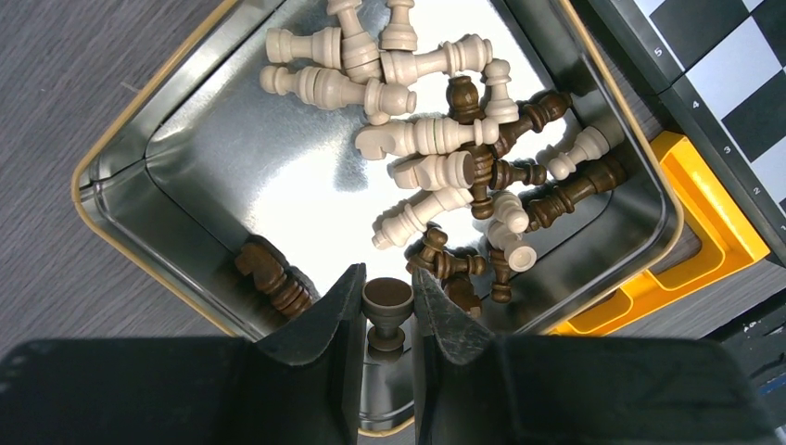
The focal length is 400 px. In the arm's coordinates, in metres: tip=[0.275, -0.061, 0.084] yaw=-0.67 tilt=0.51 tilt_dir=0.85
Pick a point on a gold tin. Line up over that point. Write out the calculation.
Gold tin: at (120, 222)
Going straight down, the gripper lands at: (384, 272)
Error right in the picture ≈ -0.107 m
Error up in the picture ≈ 0.012 m
Picture right, in the arm's axes = (cos(yaw), sin(yaw)) = (cos(-0.67), sin(-0.67)) = (0.784, -0.621)
Picture up, in the arm's axes = (-sin(yaw), cos(yaw)) = (0.621, 0.784)
Move = error right × picture right + error up × picture up = -0.107 × (0.784, -0.621) + 0.012 × (0.621, 0.784) = (-0.076, 0.076) m
Target = tip + move = (0.275, -0.061) + (-0.076, 0.076) = (0.199, 0.015) m
Length of the move = √((-0.076)² + 0.076²) = 0.107 m
Lined up before moving (within 0.02 m)? 0.107 ≥ 0.02, so no
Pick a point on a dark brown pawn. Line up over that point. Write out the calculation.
Dark brown pawn: at (387, 298)
Going straight down, the gripper lands at: (384, 272)
Error right in the picture ≈ 0.000 m
Error up in the picture ≈ 0.008 m (measured in the arm's xy plane; from this camera angle, the point appears below the landing spot)
Picture right, in the arm's axes = (cos(yaw), sin(yaw)) = (cos(-0.67), sin(-0.67)) = (0.784, -0.621)
Picture up, in the arm's axes = (-sin(yaw), cos(yaw)) = (0.621, 0.784)
Move = error right × picture right + error up × picture up = 0.000 × (0.784, -0.621) + 0.008 × (0.621, 0.784) = (0.005, 0.006) m
Target = tip + move = (0.275, -0.061) + (0.005, 0.006) = (0.280, -0.055) m
Length of the move = √(0.005² + 0.006²) = 0.008 m
Lined up before moving (within 0.02 m)? 0.008 < 0.02, so yes
